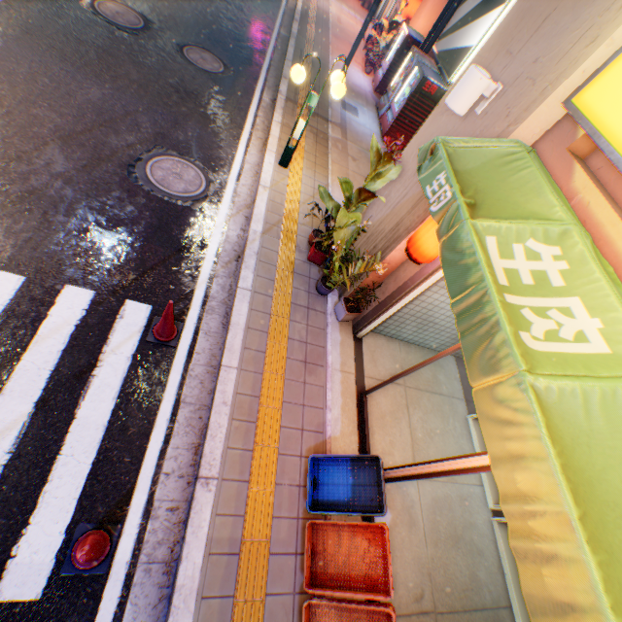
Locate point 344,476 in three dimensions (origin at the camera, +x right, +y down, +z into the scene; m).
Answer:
(0.43, 2.14, 4.02)

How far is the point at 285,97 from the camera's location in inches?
356

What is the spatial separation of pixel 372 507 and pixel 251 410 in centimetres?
192

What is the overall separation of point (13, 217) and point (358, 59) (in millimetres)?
15145

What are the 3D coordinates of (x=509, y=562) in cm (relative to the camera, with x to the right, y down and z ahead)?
(302, 382, 473)

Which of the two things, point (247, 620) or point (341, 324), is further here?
point (341, 324)

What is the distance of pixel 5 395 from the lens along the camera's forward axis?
11.0 ft

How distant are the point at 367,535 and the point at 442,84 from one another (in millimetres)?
11766

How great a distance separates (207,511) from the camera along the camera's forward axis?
3.45 meters

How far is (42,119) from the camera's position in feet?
17.2

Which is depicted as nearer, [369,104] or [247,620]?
[247,620]

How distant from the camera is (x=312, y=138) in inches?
338

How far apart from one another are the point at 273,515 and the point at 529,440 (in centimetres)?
317

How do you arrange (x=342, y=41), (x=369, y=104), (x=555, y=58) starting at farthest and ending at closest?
(x=342, y=41) → (x=369, y=104) → (x=555, y=58)

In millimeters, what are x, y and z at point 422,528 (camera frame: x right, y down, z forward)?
(1596, 3116, 4461)

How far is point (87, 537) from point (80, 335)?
223 cm

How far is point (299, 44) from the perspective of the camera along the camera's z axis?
459 inches

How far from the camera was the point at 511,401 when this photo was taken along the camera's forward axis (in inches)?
68.6

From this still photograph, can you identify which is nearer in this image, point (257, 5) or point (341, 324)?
point (341, 324)

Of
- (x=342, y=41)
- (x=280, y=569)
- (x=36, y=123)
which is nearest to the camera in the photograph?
(x=280, y=569)

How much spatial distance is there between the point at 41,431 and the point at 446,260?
4.40 metres

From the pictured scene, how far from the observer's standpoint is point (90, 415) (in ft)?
11.7

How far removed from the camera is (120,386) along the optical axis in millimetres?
3852
